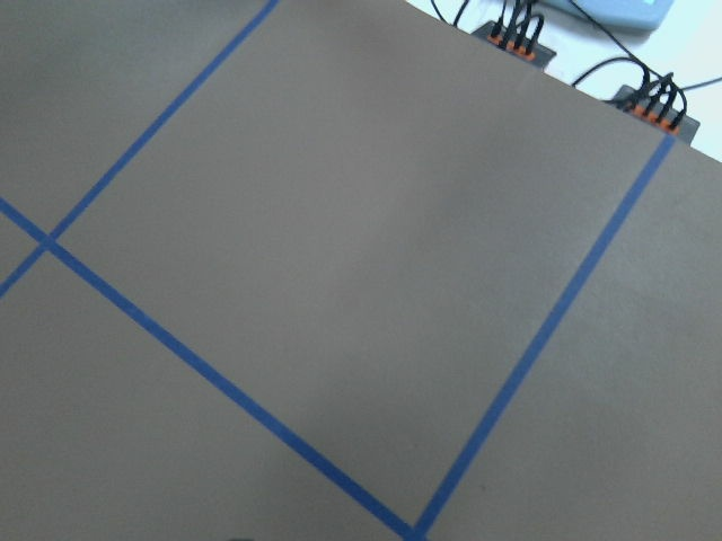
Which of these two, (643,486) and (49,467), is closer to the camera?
(643,486)

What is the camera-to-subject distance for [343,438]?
39.1 cm

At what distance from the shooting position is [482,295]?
0.423m

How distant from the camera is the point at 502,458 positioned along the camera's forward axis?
14.97 inches

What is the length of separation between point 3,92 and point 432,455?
1.771ft

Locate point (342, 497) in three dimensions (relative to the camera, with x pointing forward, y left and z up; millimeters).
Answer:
(377, 14, -166)

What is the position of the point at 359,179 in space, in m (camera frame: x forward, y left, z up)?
(0.466, 0.003, 0.080)

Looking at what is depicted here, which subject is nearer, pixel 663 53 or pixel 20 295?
pixel 20 295

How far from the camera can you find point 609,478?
37.1 centimetres

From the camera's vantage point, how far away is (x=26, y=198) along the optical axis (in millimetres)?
480

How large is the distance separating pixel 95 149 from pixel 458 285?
1.188 ft

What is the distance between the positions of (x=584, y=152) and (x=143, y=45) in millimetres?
446

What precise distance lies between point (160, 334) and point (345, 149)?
8.95 inches

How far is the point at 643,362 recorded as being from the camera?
398mm

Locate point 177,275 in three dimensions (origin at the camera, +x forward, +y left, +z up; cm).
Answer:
(44.5, 15.7, -0.6)

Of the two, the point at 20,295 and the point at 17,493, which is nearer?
the point at 17,493

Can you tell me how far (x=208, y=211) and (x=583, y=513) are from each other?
0.381 m

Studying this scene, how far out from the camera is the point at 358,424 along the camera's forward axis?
0.394 meters

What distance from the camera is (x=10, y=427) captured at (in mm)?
408

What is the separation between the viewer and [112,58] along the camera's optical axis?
532 millimetres

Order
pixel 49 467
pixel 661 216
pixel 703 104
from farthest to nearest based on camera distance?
1. pixel 703 104
2. pixel 661 216
3. pixel 49 467

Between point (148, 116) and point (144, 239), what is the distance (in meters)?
0.131

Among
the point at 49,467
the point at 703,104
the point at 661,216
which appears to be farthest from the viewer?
the point at 703,104
